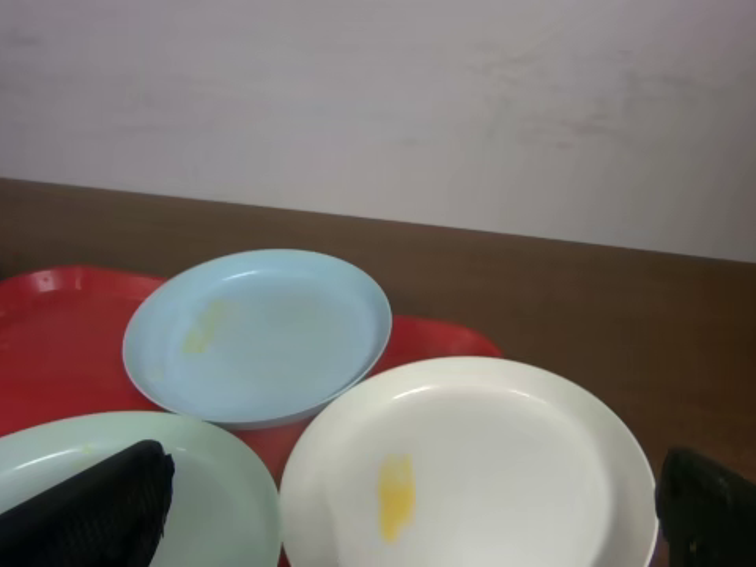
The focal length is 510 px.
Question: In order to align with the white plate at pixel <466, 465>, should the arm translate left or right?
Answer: Right

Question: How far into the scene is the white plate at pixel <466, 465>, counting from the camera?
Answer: About 0.286 meters

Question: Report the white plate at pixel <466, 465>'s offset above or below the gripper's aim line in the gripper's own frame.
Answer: Down 0.141 meters

